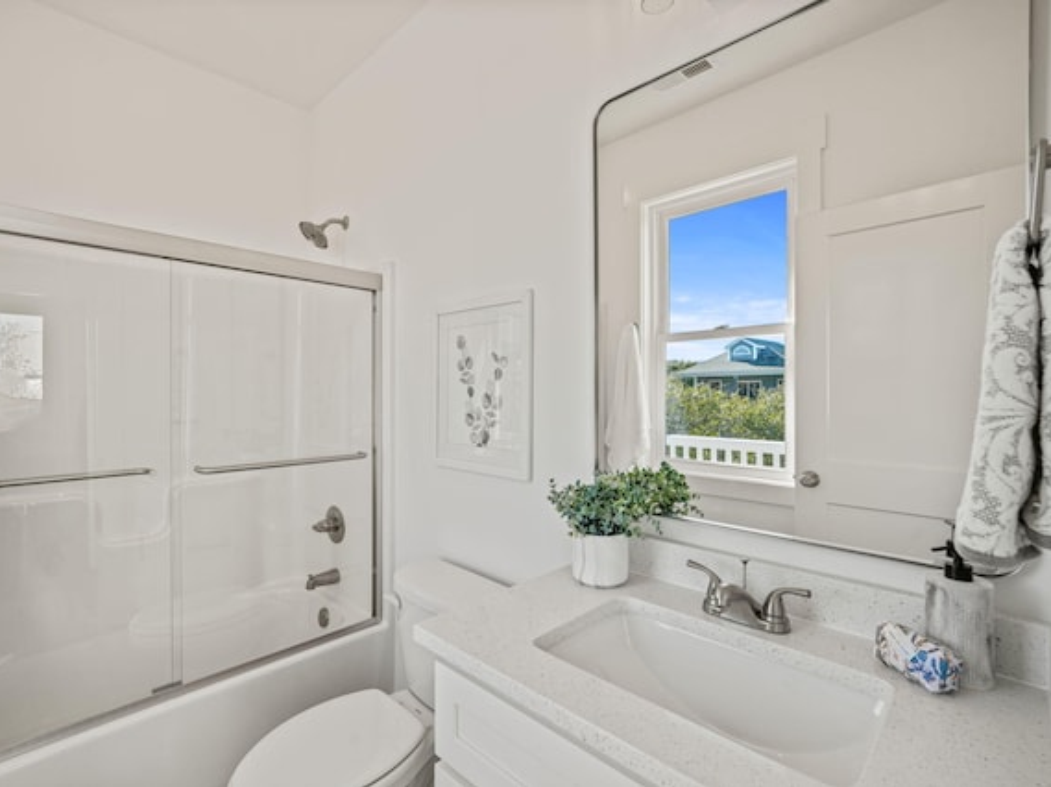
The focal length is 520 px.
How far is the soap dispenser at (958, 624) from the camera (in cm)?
72.9
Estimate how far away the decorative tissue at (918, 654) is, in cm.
73.0
